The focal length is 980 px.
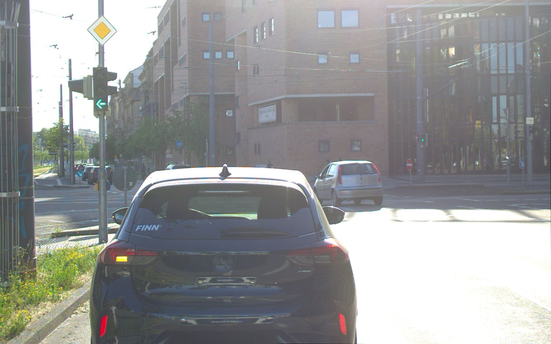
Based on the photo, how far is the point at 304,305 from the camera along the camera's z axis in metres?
5.75

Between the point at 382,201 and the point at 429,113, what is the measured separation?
1315 inches

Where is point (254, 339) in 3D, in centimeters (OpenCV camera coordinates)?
(-11, 100, 579)

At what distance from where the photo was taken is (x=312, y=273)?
577 centimetres

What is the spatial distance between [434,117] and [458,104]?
7.09 metres

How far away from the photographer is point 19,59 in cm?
1059

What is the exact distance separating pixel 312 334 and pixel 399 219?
19605mm

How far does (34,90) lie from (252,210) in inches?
218

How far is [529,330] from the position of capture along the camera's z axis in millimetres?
8855

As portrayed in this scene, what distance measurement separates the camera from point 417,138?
74.1 m

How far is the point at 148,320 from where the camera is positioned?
5.91 metres

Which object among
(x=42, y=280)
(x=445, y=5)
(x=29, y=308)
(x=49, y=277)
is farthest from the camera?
(x=445, y=5)

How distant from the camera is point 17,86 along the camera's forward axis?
1035cm

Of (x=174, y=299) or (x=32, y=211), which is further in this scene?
(x=32, y=211)

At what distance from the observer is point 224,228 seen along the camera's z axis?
814 centimetres

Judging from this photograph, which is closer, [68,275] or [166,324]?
[166,324]

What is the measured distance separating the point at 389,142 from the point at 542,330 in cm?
6604

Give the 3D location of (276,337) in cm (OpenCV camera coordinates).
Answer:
(2, 98, 573)

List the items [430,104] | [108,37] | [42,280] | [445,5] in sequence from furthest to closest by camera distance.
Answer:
[445,5] → [430,104] → [108,37] → [42,280]

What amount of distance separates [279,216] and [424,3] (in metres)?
70.4

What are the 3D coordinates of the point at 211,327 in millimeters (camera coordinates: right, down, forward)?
(-359, 907, 5650)

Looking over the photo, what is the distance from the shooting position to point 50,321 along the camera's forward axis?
8558mm

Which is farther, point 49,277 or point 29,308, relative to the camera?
point 49,277
